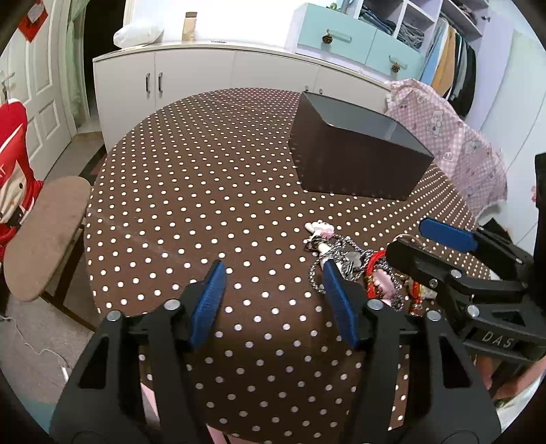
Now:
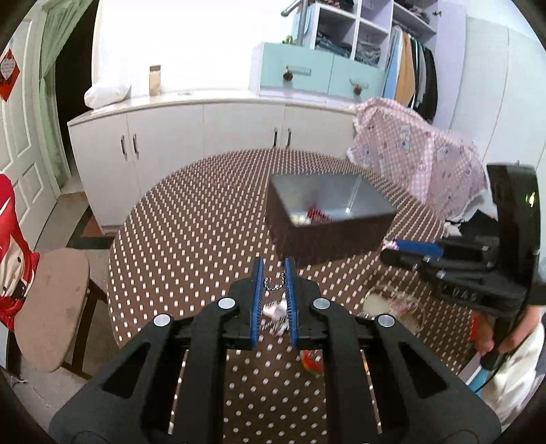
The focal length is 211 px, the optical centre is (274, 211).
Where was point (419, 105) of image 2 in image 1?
[454, 98]
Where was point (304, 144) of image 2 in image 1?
hidden
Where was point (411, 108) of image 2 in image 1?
[446, 99]
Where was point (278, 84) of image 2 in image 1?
[316, 46]
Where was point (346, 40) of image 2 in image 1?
[391, 18]
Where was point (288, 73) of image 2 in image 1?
[328, 36]
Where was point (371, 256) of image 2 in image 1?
[399, 204]
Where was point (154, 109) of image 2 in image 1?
[184, 50]
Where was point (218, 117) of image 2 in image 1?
[250, 66]
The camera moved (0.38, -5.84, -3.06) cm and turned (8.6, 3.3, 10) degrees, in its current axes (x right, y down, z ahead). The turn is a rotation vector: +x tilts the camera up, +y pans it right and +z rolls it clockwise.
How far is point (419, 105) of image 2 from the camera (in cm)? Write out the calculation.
Match in image 1: (454, 98)
Lens distortion: too large to triangulate
Depth by eye ≈ 100.1 cm
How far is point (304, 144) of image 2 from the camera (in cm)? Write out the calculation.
Match in image 1: hidden, so can't triangulate
Depth by eye ≈ 102.9 cm
